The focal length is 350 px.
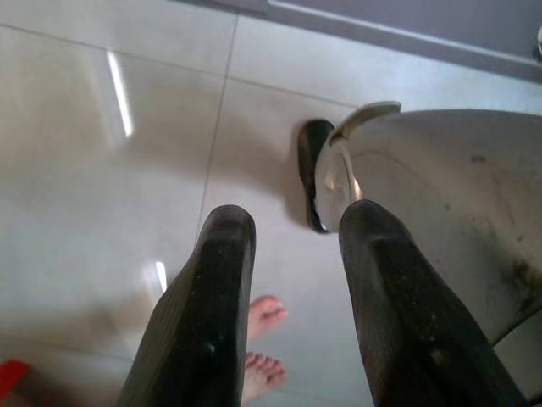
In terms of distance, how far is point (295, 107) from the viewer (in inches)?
22.47

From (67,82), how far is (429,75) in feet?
1.93

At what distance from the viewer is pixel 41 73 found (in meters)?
0.56

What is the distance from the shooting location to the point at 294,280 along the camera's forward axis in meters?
0.64

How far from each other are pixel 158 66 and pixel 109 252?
34.3cm

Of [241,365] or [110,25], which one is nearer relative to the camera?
[241,365]

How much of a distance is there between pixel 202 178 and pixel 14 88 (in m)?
0.34

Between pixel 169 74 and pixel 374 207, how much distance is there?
1.804 feet

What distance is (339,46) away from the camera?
546 millimetres

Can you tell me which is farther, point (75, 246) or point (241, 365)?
point (75, 246)

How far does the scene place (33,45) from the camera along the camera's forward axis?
0.55 meters

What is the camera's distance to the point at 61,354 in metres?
0.76

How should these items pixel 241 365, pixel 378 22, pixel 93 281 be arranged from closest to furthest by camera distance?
pixel 241 365 < pixel 378 22 < pixel 93 281

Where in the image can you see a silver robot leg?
(458,212)

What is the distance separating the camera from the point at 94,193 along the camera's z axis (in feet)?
1.99

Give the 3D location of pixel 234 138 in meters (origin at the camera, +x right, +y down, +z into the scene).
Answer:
(-0.067, -0.108, 0.585)

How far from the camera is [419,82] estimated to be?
0.55m

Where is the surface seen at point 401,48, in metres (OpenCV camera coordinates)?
(0.202, -0.243, 0.544)
